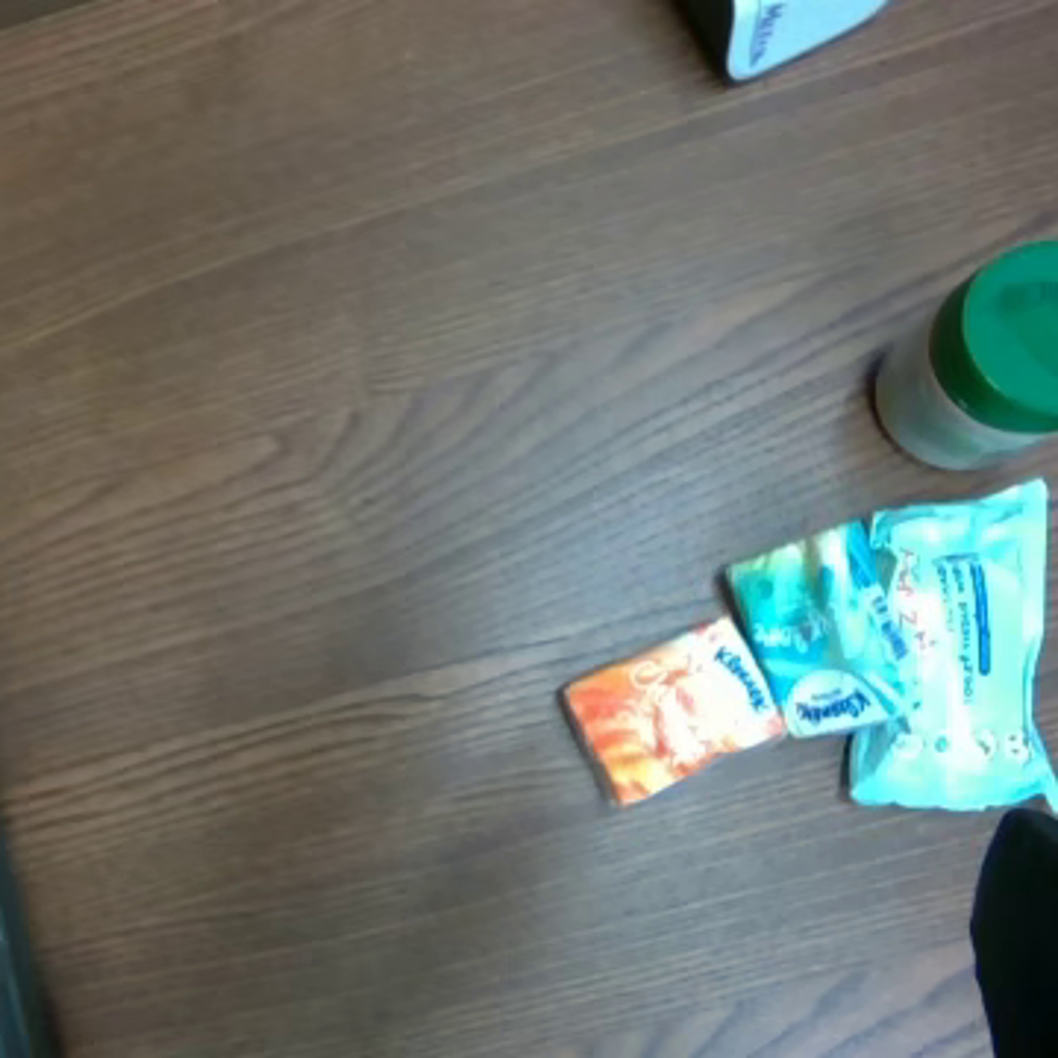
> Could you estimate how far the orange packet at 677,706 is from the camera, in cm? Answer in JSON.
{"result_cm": 37.4}
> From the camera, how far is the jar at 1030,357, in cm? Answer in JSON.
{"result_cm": 33.1}
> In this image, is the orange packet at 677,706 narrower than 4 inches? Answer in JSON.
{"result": true}
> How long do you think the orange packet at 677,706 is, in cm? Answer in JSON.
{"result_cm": 7.3}
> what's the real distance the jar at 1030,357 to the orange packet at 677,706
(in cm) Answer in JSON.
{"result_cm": 17.6}
